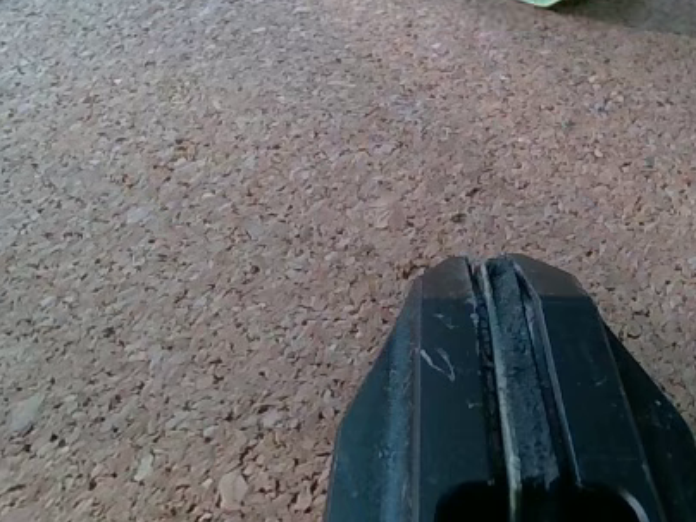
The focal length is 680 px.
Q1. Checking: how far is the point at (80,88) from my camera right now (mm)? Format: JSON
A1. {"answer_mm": 153}

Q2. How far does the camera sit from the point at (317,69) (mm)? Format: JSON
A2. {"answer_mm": 153}

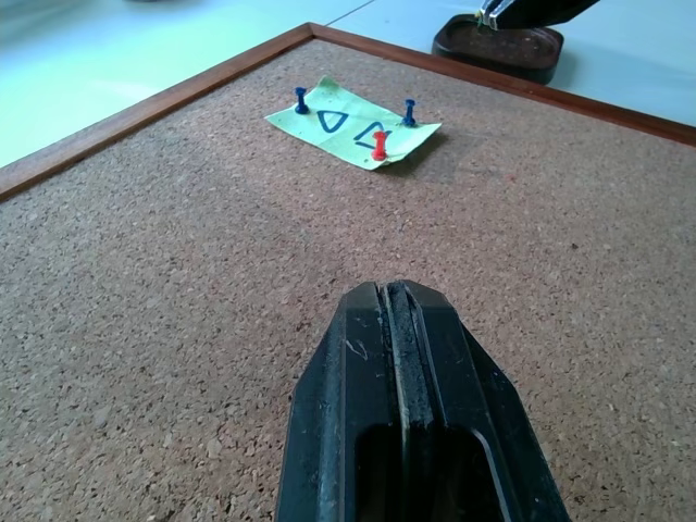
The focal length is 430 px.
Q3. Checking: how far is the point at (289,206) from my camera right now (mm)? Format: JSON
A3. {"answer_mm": 180}

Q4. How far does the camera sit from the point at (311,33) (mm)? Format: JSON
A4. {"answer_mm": 306}

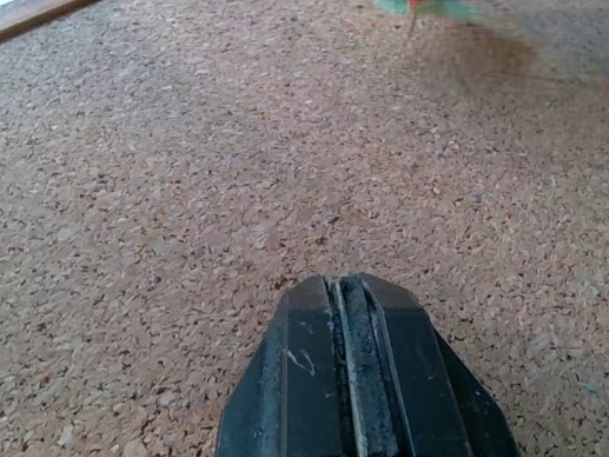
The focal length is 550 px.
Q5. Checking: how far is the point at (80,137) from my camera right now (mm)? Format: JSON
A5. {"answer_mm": 147}

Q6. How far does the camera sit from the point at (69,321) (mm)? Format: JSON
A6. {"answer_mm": 107}

